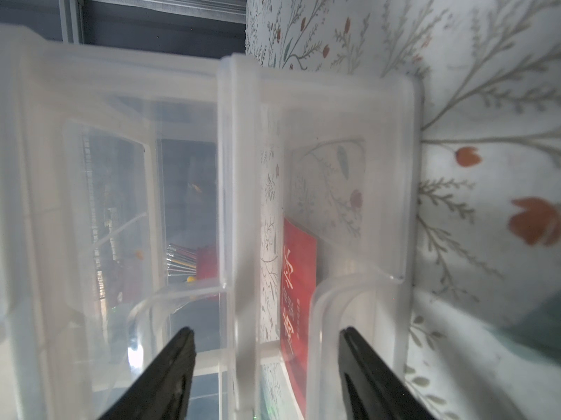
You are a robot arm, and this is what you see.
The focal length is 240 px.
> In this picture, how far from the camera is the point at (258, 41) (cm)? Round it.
38 centimetres.
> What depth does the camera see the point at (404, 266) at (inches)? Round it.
Maybe 4 inches.
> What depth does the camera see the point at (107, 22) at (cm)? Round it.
It's roughly 49 centimetres from the lens.
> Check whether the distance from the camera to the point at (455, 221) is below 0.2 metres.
Yep.
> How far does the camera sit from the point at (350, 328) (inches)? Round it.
4 inches.
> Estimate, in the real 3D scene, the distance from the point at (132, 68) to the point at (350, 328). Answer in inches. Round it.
Approximately 5 inches.
